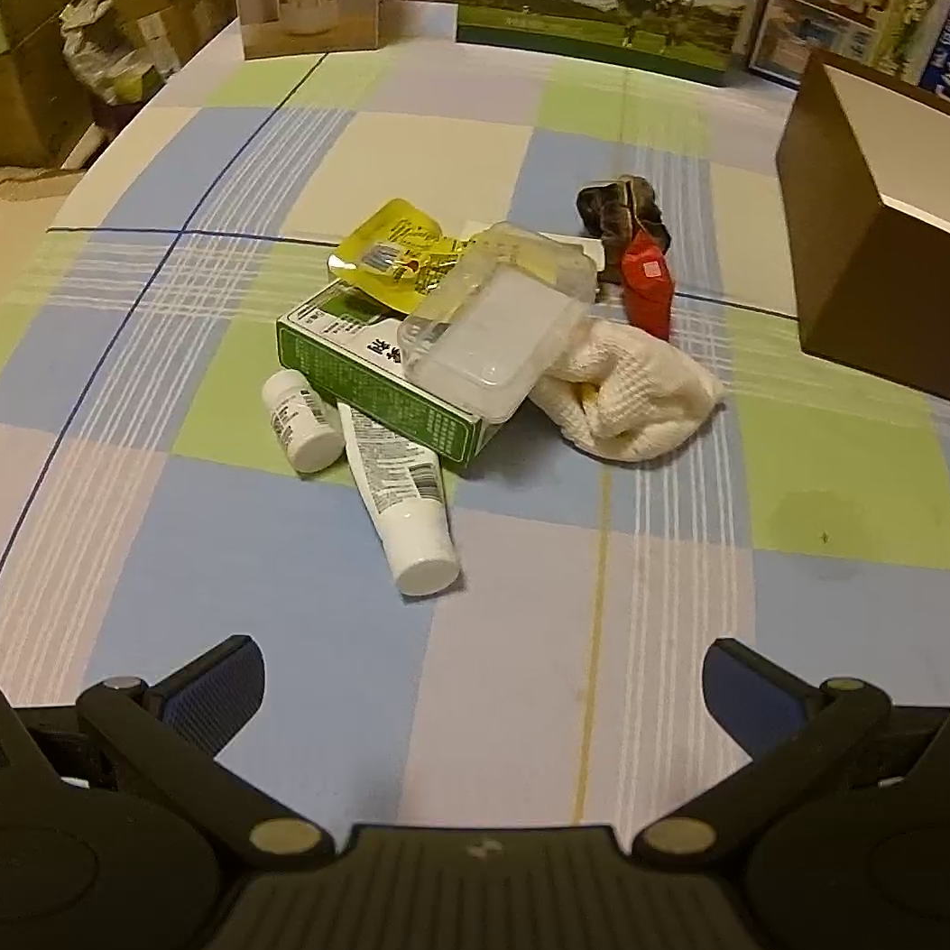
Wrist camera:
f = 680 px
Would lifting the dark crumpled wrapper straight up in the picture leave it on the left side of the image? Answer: No
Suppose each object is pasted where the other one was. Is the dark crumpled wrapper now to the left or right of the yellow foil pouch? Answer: Left
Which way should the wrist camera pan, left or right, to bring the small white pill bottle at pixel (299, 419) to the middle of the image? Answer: Left
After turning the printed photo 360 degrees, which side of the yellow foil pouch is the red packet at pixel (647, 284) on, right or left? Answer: Right
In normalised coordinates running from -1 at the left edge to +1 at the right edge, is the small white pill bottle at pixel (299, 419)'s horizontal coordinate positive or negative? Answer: Negative
